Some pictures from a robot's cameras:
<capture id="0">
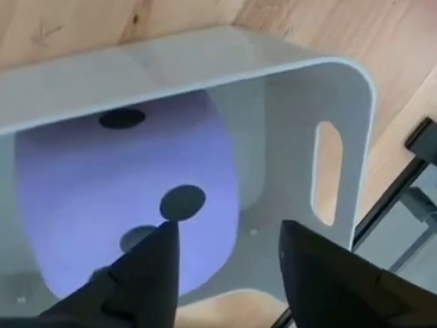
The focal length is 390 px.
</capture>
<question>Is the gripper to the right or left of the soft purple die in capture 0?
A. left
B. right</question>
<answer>B</answer>
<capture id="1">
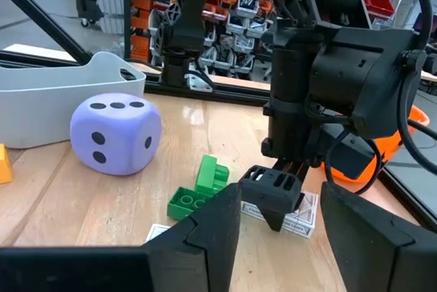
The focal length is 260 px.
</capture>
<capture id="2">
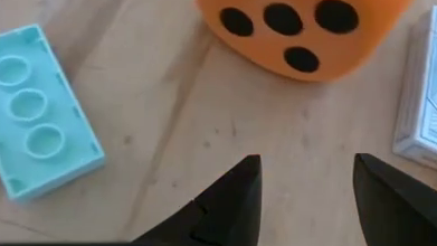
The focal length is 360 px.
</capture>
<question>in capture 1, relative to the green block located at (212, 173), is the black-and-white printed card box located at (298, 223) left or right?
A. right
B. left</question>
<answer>A</answer>
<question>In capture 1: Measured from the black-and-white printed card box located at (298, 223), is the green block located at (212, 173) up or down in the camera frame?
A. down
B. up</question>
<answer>B</answer>
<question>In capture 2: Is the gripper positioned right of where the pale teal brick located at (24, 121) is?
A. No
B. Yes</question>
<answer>B</answer>
